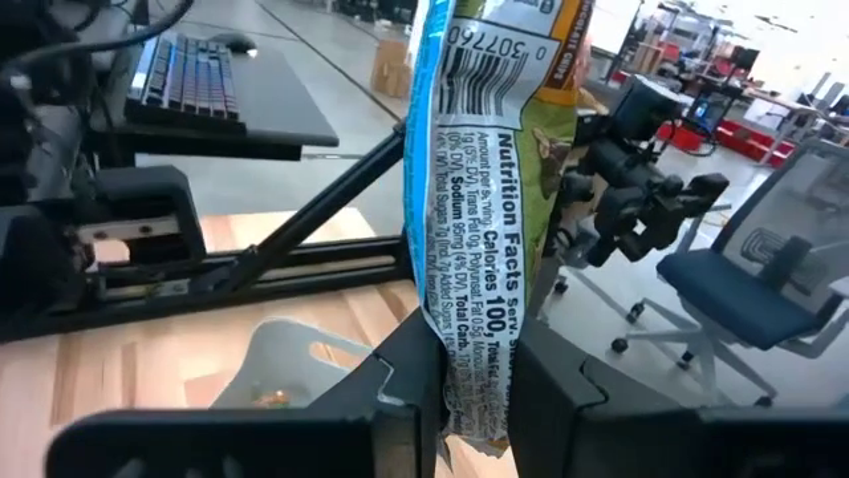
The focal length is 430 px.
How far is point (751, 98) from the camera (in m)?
4.457
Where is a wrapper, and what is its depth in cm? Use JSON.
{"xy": [491, 120], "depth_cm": 8.5}
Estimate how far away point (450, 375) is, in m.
0.086
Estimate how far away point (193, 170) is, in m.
2.168
